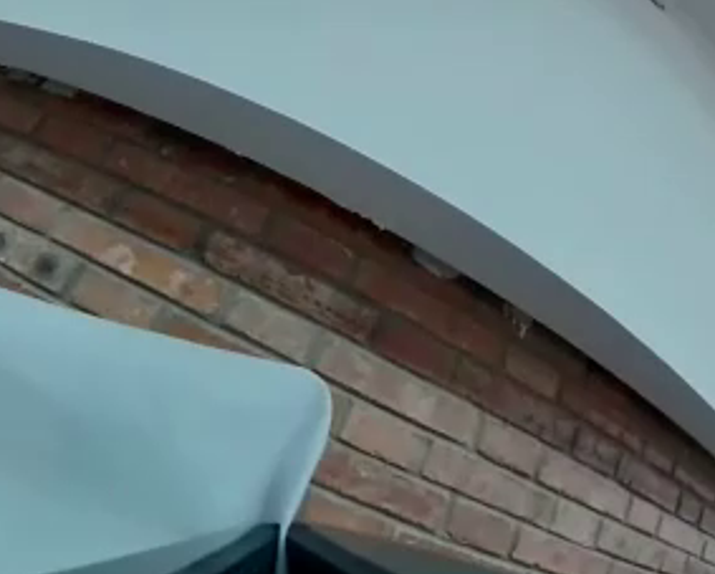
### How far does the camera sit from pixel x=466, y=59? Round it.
49 centimetres

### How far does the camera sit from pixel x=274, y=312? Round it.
44 centimetres

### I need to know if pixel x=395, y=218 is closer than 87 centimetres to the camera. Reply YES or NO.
YES

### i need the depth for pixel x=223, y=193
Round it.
47 centimetres

